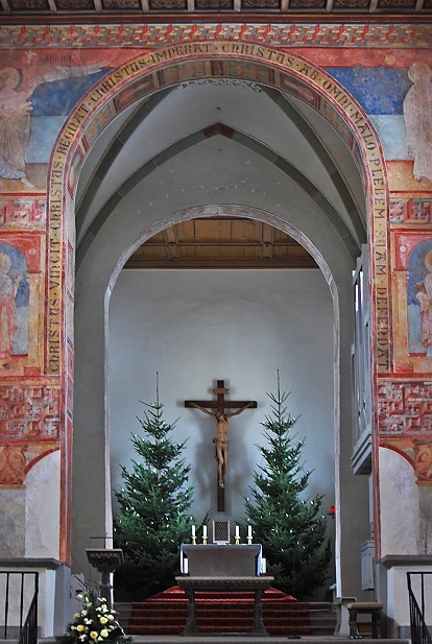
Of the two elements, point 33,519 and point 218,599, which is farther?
point 218,599

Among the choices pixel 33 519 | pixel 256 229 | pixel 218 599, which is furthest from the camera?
pixel 256 229

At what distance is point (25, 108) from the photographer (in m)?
16.4

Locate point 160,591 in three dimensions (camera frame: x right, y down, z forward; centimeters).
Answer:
(-112, 541, 2265)

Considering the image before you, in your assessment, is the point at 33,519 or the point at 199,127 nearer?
the point at 33,519

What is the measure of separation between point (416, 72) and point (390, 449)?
552 cm

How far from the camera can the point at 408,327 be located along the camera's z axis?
15647 mm

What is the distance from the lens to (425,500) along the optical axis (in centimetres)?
1509

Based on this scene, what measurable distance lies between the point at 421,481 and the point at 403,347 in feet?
6.10

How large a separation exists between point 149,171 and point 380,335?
7.50m

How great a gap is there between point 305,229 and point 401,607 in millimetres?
9145

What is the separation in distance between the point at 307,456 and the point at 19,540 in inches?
465

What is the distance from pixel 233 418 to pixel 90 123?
1148 centimetres

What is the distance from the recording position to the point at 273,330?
2701 centimetres

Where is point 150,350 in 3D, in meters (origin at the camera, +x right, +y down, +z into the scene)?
(-1.55, 0.67, 26.87)

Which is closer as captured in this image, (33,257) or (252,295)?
(33,257)

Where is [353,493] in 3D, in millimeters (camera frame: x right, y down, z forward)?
(2477, 3089, 20339)

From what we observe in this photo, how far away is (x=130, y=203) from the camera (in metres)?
21.7

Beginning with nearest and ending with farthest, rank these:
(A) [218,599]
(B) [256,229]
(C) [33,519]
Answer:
(C) [33,519]
(A) [218,599]
(B) [256,229]

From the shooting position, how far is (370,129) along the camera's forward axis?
16.3m

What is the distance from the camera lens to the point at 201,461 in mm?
26223

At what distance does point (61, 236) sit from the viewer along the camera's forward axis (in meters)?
16.0

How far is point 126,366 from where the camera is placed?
87.7 ft
